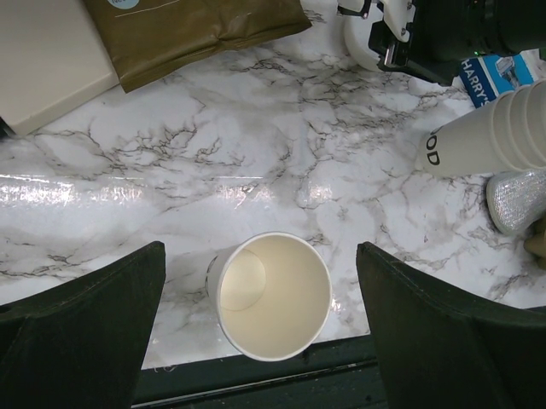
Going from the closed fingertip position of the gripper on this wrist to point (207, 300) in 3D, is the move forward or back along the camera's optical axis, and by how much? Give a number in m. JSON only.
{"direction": "forward", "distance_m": 0.174}

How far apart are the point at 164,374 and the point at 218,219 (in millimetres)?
152

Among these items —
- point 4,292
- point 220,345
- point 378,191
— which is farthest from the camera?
point 378,191

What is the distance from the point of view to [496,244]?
0.486 meters

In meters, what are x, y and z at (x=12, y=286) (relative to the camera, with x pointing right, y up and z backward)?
(-0.211, -0.063, -0.265)

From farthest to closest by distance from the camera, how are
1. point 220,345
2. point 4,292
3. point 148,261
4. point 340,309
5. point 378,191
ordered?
point 378,191
point 340,309
point 220,345
point 4,292
point 148,261

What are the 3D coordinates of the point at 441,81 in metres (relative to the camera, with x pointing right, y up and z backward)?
(0.156, 0.119, -0.310)

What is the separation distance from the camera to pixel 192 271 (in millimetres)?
320

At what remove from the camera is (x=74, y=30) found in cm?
27.1

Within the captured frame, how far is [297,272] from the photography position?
11.14 inches

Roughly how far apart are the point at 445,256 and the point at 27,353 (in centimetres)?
47.2

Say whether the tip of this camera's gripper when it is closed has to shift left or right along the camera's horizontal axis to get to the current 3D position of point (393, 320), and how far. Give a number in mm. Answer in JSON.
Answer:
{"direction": "right", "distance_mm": 44}

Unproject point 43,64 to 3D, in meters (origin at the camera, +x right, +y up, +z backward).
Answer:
(-0.184, 0.115, -0.262)

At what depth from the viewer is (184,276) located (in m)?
0.317

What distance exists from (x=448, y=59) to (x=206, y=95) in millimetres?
226

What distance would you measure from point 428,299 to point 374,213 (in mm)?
335

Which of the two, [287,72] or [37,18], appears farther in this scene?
[287,72]

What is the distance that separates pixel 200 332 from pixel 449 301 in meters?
0.279

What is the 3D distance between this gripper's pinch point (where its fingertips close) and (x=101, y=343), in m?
0.073

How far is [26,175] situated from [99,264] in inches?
3.75

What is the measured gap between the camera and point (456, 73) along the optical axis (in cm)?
31.2

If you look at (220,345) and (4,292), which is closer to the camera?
(4,292)

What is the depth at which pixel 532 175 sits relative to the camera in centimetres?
50.2

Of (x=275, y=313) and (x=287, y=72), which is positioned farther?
(x=287, y=72)

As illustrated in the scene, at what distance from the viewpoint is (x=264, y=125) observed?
36.3cm

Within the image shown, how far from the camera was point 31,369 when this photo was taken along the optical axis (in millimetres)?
67

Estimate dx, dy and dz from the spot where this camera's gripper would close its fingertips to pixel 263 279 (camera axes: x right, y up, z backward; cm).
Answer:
(-0.6, -5.3, -19.3)
